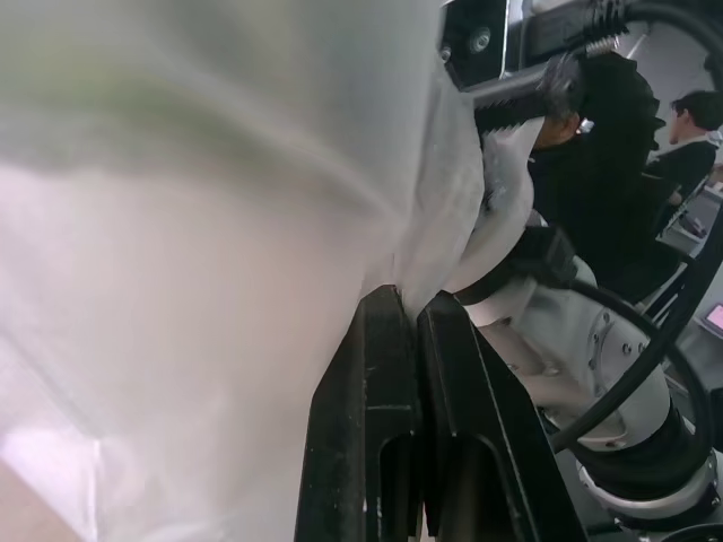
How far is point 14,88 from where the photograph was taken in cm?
9.9

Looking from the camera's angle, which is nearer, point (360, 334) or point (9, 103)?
point (360, 334)

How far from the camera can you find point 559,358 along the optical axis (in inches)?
7.25

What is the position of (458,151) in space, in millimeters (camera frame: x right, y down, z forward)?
(17, -22, 81)

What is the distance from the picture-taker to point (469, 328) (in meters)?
0.073

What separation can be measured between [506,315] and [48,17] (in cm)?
16.0

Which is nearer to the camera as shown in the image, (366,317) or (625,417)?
(366,317)

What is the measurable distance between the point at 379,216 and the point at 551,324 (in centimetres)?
12.2

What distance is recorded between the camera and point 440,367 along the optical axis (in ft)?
0.215

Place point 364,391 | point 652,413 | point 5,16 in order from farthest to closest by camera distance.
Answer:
1. point 652,413
2. point 5,16
3. point 364,391

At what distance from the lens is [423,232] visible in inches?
3.17

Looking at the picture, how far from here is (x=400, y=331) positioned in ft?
0.238

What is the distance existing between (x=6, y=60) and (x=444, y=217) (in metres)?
0.101

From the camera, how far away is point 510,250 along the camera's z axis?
140mm

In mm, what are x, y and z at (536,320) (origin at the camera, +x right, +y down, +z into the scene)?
(67, 18, 173)

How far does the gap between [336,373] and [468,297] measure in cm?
11.5

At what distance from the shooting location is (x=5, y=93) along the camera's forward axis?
100 mm

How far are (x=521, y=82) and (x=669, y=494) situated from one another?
0.231 meters

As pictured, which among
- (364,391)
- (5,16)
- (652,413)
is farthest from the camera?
(652,413)

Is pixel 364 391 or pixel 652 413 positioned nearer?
pixel 364 391

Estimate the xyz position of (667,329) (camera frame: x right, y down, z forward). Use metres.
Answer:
(0.107, 0.020, 0.156)

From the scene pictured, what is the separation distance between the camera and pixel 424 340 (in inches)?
2.84
